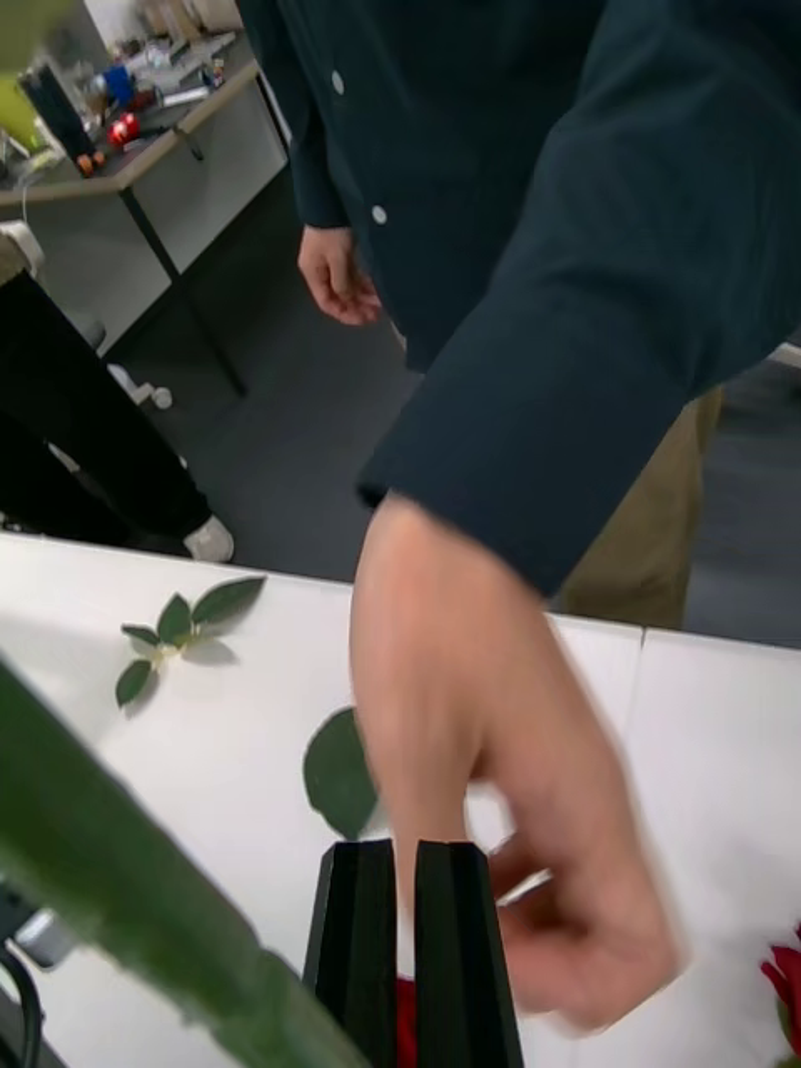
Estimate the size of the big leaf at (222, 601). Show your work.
True size ≈ 7.2 cm
Edge pixels: (192, 617), (264, 581)
Size in pixels = sqrt((264 - 192)^2 + (617 - 581)^2) = 80 px
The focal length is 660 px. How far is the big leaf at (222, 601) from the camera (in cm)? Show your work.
Depth = focal length * true size / size in pixels = 660 * 7.2 / 80 = 59.4 cm
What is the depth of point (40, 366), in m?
1.166
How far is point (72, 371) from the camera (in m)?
1.213
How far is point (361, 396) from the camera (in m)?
1.957
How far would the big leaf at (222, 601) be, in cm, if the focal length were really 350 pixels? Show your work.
Depth = focal length * true size / size in pixels = 350 * 7.2 / 80 = 31.5 cm
